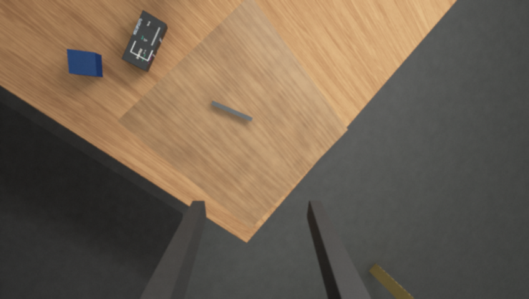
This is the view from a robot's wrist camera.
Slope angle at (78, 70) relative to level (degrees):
0
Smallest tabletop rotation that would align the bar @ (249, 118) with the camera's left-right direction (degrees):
24
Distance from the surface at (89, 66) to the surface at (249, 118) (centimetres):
28.5
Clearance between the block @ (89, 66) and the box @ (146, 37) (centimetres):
3.7
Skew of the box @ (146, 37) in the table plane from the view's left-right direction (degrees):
62
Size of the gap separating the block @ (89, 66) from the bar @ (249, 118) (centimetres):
18.9
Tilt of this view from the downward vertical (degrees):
22
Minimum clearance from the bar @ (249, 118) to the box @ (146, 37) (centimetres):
12.4
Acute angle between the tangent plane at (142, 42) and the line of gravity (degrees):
90
